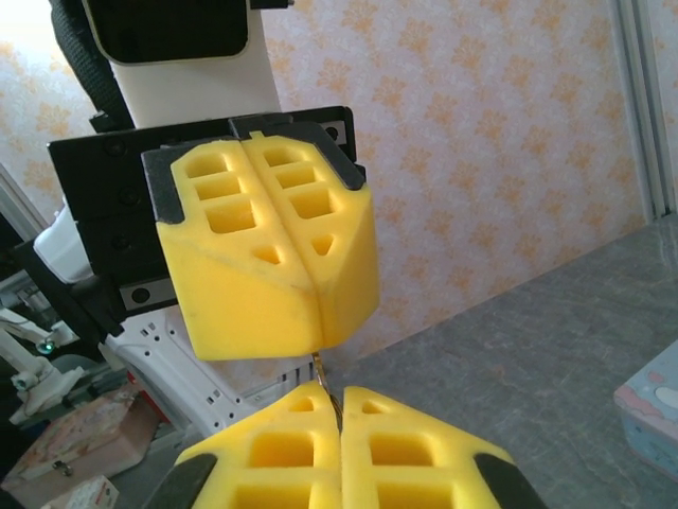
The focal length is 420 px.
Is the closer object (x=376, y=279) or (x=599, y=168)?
(x=376, y=279)

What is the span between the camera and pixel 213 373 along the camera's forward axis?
471 millimetres

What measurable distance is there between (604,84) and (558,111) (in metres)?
0.089

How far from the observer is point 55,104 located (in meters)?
0.628

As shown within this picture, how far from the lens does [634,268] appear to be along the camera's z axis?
663 millimetres

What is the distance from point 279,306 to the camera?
8.1 cm

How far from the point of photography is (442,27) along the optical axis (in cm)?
65.5

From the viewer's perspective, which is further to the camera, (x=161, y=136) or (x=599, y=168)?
(x=599, y=168)

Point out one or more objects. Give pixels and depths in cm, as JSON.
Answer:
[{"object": "pale-blue tin", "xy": [652, 407], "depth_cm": 38.3}, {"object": "pinkish box", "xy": [74, 446], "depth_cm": 77.7}]

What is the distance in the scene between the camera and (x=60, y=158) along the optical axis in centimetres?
12.0

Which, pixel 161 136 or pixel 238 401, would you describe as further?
pixel 238 401

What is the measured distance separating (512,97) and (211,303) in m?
0.745

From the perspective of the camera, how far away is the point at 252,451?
0.223ft

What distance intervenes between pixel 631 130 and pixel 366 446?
2.914 ft

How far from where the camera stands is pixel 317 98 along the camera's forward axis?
2.194 ft

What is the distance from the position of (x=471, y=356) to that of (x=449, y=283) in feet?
0.615

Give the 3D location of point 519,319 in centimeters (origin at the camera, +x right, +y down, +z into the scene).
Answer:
(29.0, 11.3, 67.8)

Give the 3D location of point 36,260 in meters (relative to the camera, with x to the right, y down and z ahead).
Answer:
(-0.298, 0.009, 0.399)
